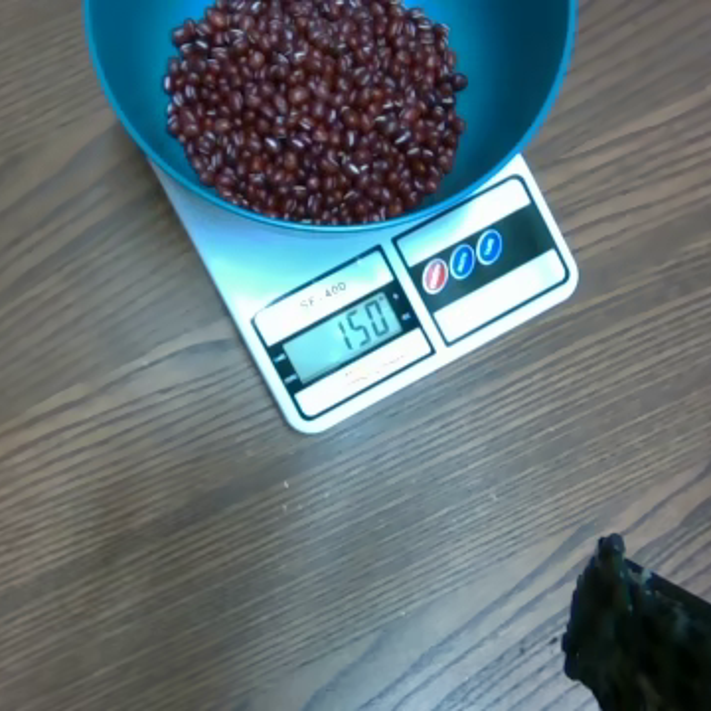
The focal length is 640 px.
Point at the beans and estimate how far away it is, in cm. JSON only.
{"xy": [316, 103], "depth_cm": 25.2}
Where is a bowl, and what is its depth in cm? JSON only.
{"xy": [526, 81], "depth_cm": 23.5}
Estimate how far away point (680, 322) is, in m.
0.311
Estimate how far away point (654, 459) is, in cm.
30.5
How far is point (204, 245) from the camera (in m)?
0.289
